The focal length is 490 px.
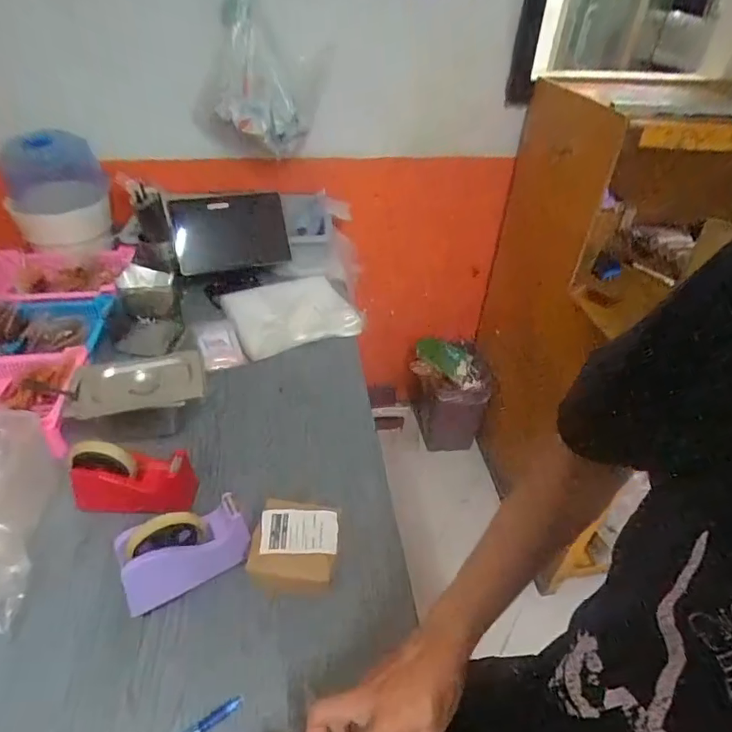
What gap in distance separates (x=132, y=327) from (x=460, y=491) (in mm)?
1267

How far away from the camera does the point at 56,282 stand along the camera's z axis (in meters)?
1.090

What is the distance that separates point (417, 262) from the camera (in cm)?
168.2

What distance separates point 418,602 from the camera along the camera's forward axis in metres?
1.551

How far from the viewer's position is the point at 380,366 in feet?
5.860

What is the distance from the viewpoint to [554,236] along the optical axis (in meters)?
1.621

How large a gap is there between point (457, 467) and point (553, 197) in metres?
0.979

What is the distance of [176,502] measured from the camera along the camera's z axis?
27.42 inches

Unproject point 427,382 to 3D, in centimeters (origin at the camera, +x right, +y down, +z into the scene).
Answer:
(20.5, 5.6, 162.8)

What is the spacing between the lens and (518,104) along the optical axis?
1451 millimetres

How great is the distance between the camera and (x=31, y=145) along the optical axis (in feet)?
3.378

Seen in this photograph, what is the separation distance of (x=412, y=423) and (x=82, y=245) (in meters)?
1.177

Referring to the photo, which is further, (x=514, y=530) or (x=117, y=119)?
(x=117, y=119)

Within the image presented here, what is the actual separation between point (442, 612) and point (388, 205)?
3.971 ft

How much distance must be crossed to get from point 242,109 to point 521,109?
849 millimetres

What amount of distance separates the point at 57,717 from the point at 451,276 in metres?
1.585

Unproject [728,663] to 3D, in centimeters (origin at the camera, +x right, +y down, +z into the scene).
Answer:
(16.3, 13.3, 22.0)

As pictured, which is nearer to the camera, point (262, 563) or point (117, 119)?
point (262, 563)

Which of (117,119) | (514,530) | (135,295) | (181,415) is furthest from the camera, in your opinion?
(117,119)

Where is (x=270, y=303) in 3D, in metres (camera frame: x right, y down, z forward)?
(-0.203, -0.133, 1.039)

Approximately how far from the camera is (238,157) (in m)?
1.276

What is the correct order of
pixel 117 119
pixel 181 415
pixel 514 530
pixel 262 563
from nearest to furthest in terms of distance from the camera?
1. pixel 514 530
2. pixel 262 563
3. pixel 181 415
4. pixel 117 119

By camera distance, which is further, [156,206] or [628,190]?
[628,190]
